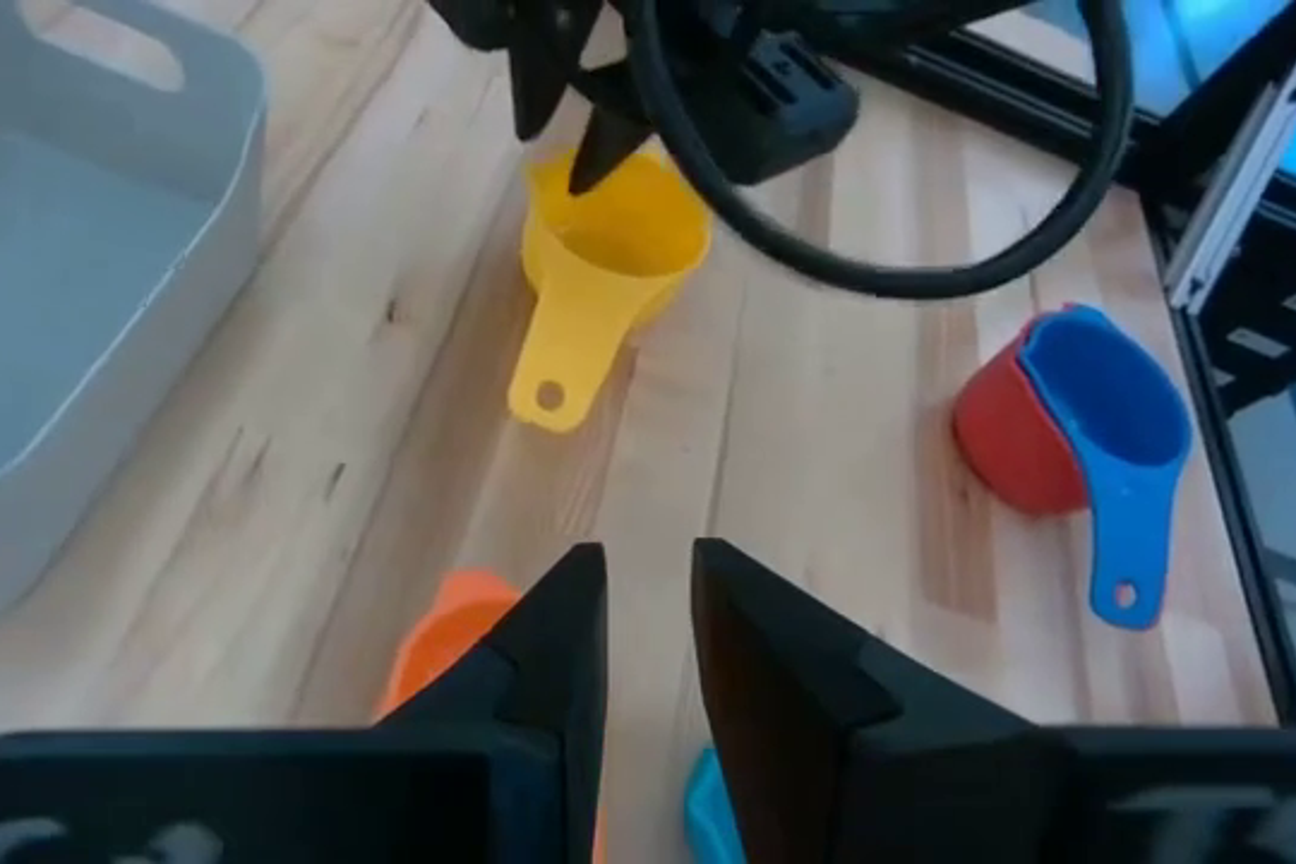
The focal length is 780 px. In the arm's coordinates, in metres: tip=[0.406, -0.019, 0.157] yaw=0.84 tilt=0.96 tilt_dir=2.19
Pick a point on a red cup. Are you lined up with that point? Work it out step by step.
Red cup: pixel (1014, 445)
Spot straight below the gripper: (460, 774)
Offset right in the image ≈ 0.223 m
Offset up in the image ≈ 0.137 m
Image right, in the arm's axes = (cos(yaw), sin(yaw)) = (cos(0.84), sin(0.84)) = (0.667, 0.745)
Image up, in the arm's axes = (-sin(yaw), cos(yaw)) = (-0.745, 0.667)
Move = offset right · image right + offset up · image up = 0.223 · (0.667, 0.745) + 0.137 · (-0.745, 0.667) = (0.047, 0.258) m
Goal = tip + move = (0.406, -0.019) + (0.047, 0.258) = (0.453, 0.239) m
Distance to move = √(0.047² + 0.258²) = 0.262 m
Lined up (within 0.02 m)? 0.262 ≥ 0.02, so no
